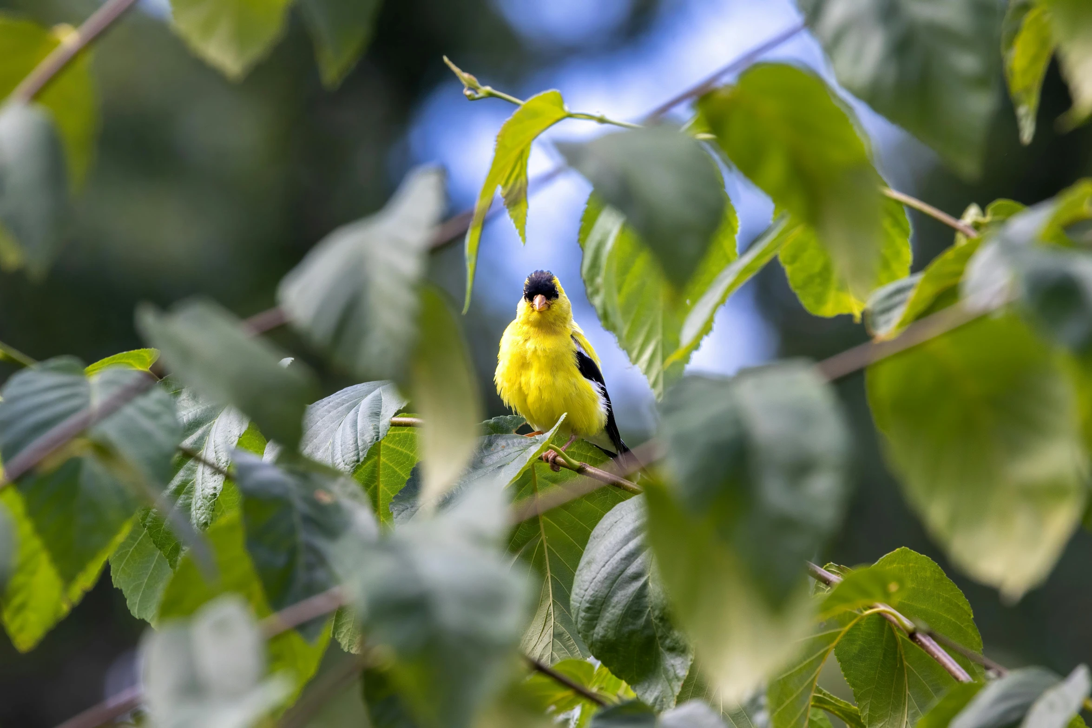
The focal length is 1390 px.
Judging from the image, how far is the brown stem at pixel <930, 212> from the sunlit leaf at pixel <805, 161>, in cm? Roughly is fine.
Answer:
about 19 cm
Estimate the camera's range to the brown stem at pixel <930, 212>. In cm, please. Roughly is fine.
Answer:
about 64 cm
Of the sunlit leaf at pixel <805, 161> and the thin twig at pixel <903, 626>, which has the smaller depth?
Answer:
the sunlit leaf
